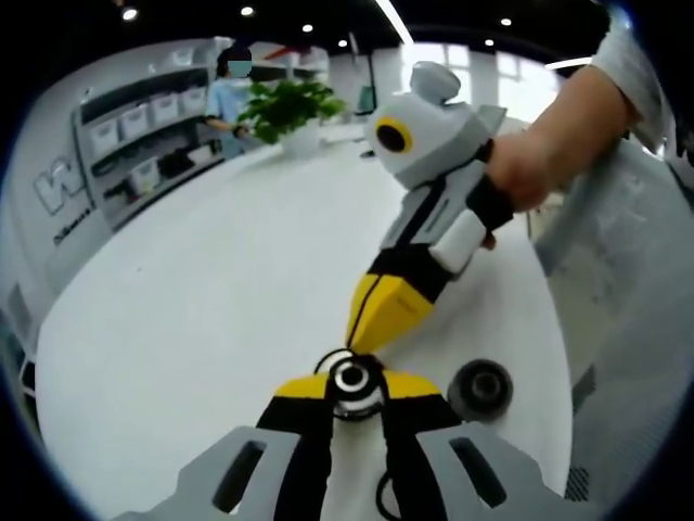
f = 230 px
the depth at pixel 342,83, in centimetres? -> roughly 370.2 centimetres
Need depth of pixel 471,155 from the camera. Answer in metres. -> roughly 0.120 metres
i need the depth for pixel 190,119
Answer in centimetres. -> roughly 158.0 centimetres
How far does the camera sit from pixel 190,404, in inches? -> roughly 4.8 inches
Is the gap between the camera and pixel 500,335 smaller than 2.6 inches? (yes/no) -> no
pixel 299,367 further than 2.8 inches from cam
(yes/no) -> yes
